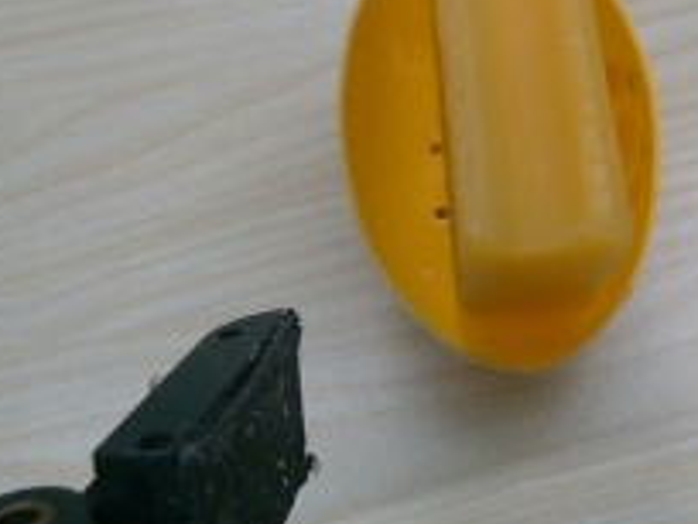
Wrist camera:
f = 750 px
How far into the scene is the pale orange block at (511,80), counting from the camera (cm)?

14.2 centimeters

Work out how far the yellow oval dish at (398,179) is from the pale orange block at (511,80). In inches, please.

2.1 inches

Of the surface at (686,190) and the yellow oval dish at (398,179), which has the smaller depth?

the yellow oval dish at (398,179)

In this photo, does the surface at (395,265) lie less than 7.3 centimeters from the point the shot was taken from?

no

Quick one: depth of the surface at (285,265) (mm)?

234 millimeters

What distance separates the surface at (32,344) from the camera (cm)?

23.7 centimeters

